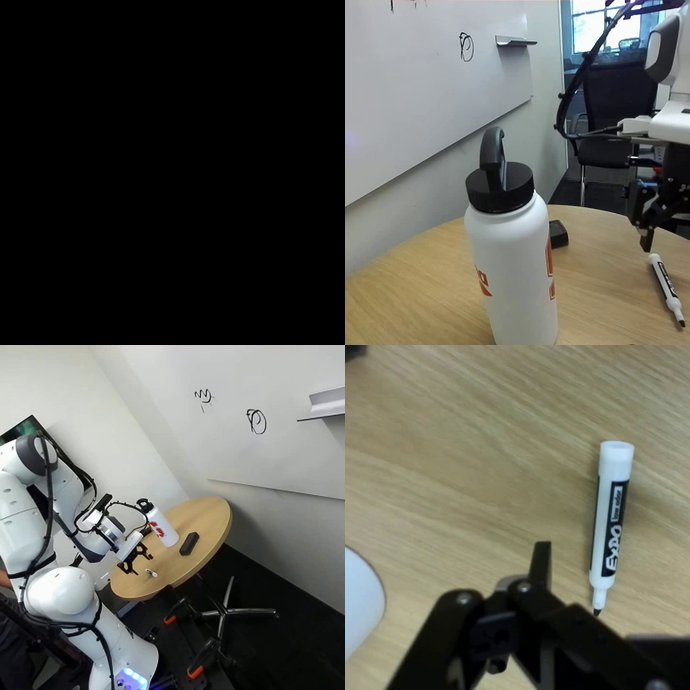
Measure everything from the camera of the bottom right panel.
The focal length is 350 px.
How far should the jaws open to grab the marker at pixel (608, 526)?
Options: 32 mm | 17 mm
17 mm
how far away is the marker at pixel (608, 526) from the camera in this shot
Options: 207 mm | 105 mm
207 mm
